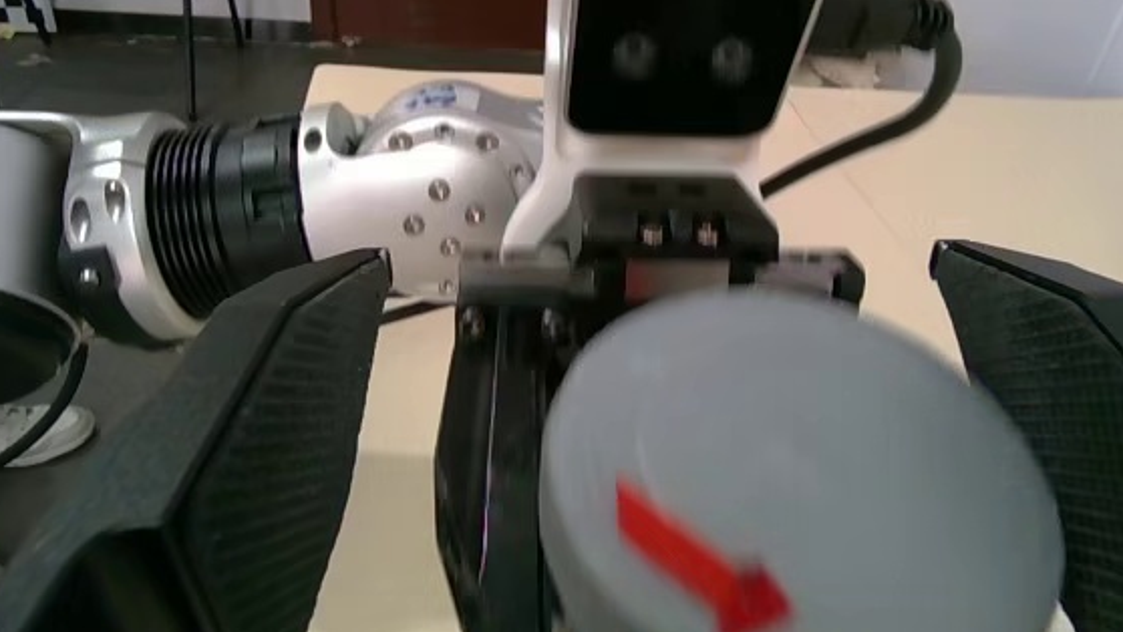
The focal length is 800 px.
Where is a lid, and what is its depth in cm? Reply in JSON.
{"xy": [797, 534], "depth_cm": 6.8}
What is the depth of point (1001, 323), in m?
0.086
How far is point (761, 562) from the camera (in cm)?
6.6
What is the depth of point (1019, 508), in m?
0.076
